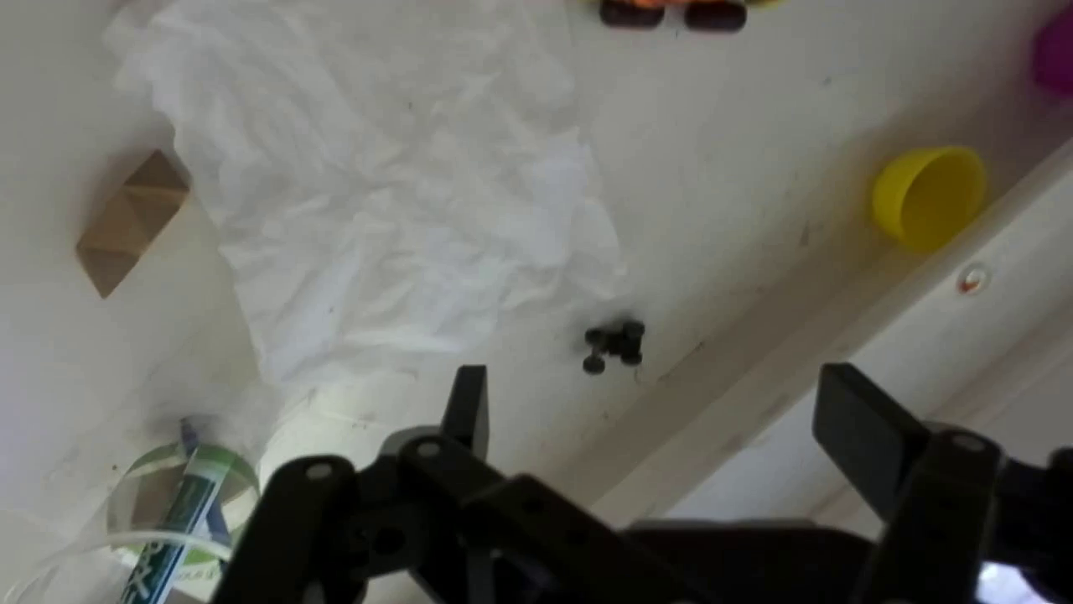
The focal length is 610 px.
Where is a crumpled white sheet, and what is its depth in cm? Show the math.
Pixel: (402, 193)
Edge pixels: (198, 200), (578, 109)
Size in the image = √((578 - 198)² + (200 - 109)²) = 391 px
Real size ≈ 18.6 cm
Distance = focal length × real size / size in the image = 610 × 18.6 / 391 = 29.0 cm
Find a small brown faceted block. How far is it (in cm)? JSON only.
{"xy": [134, 223], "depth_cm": 26.6}
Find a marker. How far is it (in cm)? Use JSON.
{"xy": [181, 512], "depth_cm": 30.8}
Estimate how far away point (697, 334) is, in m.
0.398
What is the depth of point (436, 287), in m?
0.335
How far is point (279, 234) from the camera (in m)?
0.297
